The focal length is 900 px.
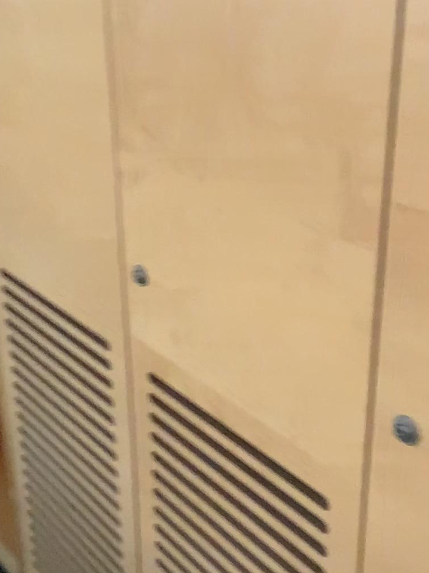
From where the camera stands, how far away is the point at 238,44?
1.01m

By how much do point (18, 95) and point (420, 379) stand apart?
951 millimetres

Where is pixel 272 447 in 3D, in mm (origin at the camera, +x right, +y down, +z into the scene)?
(74, 204, 1142)

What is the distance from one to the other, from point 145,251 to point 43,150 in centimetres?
34

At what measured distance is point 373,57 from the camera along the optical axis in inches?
33.8

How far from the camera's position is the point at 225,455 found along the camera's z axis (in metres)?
1.30

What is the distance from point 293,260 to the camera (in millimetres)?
1027

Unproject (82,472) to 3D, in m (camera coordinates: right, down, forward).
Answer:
(-0.26, 0.36, 1.78)

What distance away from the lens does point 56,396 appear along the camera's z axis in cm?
178

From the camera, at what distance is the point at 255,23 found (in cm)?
98

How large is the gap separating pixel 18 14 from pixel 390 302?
88cm

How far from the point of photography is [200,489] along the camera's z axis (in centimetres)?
140

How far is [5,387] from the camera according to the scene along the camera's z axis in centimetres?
199

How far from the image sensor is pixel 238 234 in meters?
1.11

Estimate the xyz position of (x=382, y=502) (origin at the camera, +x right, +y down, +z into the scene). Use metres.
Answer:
(0.19, 0.24, 1.00)

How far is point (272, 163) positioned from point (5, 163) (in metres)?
0.81
